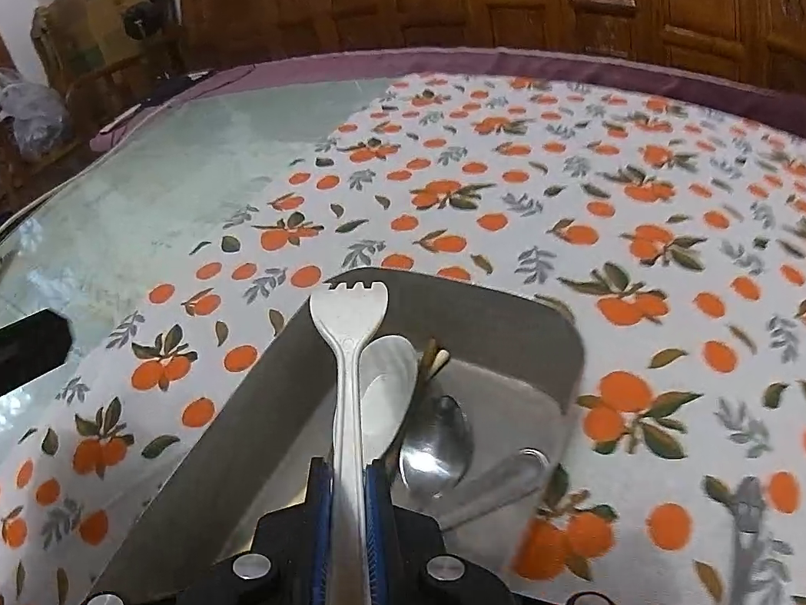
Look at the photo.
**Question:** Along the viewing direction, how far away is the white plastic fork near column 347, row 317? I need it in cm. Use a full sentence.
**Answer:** The estimated depth of the white plastic fork near column 347, row 317 from the camera is 15.2 centimetres.

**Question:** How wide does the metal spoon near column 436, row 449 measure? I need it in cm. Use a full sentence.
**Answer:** The real width of the metal spoon near column 436, row 449 is roughly 3.3 centimetres.

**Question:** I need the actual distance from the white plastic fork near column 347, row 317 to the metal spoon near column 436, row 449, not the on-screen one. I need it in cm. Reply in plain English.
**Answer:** Straight-line distance, the white plastic fork near column 347, row 317 to the metal spoon near column 436, row 449: 7.2 centimetres.

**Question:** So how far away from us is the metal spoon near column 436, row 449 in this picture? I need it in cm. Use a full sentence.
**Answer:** The camera sees the metal spoon near column 436, row 449 at a depth of 18.9 centimetres.

